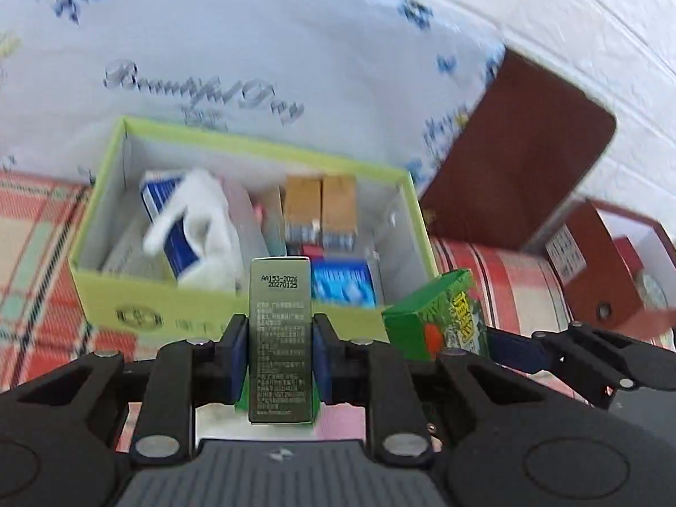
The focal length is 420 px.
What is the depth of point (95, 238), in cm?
28.8
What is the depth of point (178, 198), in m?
0.302
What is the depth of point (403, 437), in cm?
6.2
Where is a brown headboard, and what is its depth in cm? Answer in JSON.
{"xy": [523, 155], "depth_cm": 38.5}
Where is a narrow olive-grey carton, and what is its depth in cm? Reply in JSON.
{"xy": [279, 336], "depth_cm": 13.2}
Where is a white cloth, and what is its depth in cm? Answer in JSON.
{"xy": [207, 223], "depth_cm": 29.2}
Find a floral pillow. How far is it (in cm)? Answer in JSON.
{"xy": [201, 53], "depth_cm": 30.0}
